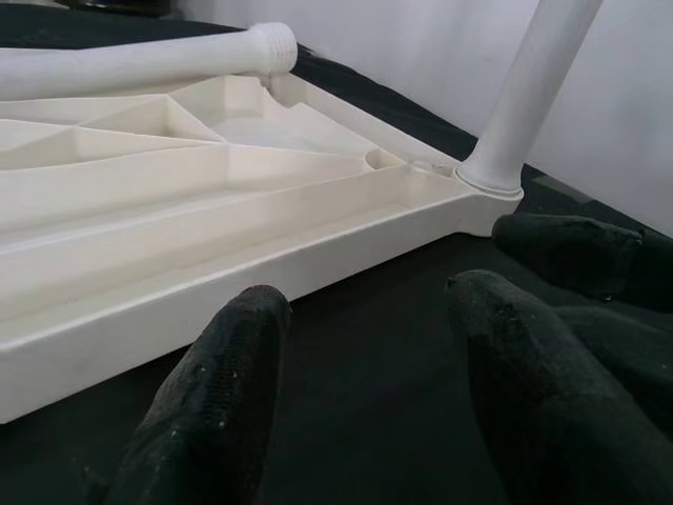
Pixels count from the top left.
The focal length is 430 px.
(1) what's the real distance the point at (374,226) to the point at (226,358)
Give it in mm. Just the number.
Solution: 176
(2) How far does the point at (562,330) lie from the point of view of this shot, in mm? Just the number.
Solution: 66
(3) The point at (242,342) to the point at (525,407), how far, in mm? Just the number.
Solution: 45
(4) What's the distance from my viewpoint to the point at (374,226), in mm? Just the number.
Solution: 238
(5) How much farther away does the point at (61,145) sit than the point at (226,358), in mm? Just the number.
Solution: 207
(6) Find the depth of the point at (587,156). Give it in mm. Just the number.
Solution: 473
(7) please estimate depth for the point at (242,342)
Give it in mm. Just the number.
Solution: 72
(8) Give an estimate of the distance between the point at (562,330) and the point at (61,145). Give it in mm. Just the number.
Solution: 311
